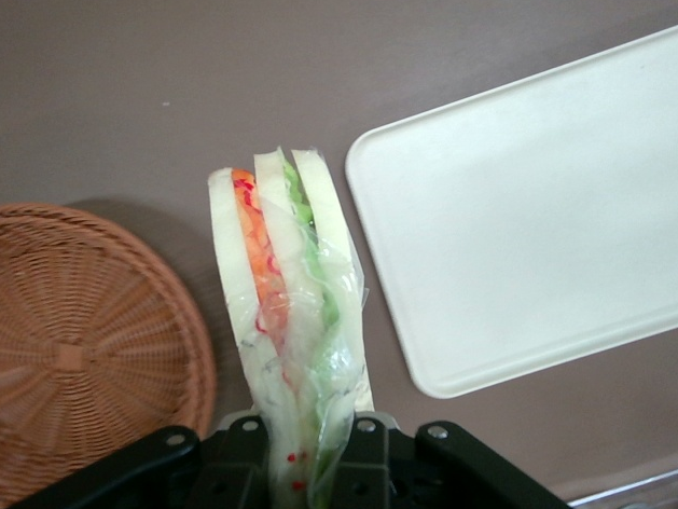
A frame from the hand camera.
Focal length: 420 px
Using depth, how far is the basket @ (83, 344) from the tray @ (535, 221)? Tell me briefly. The segment joining the basket @ (83, 344) and the tray @ (535, 221) has a length of 442 mm.
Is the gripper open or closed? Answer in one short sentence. The gripper is closed around an item.
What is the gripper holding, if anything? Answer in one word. Sandwich
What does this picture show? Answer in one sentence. A black gripper holds a sandwich in clear wrapping above a brownish-grey surface, with a round wicker basket on the left and an empty white tray on the right.
